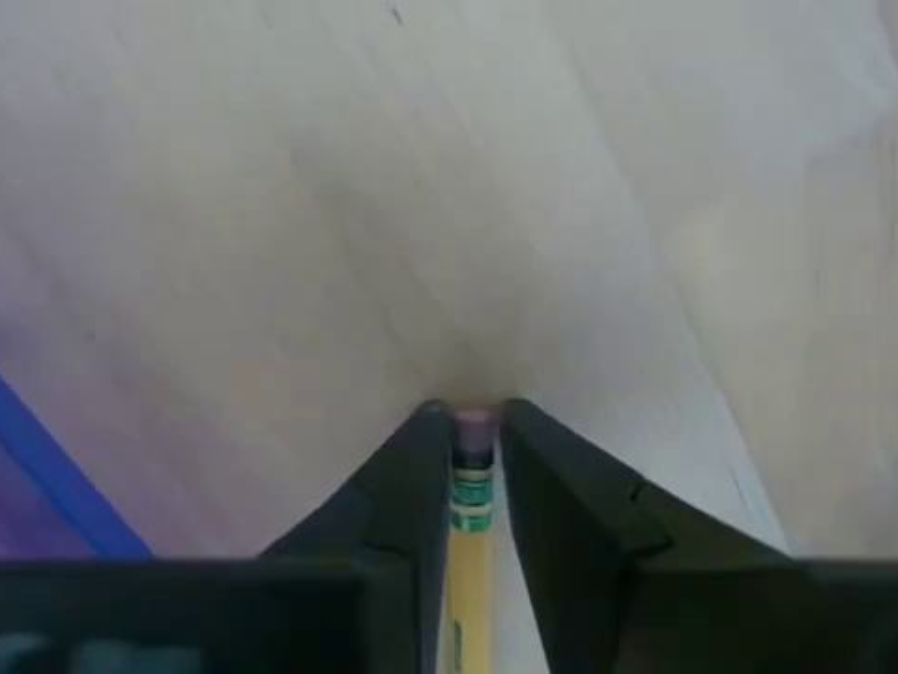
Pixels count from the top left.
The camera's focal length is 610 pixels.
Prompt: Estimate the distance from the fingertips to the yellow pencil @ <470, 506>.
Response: The yellow pencil @ <470, 506> is 19 mm away.

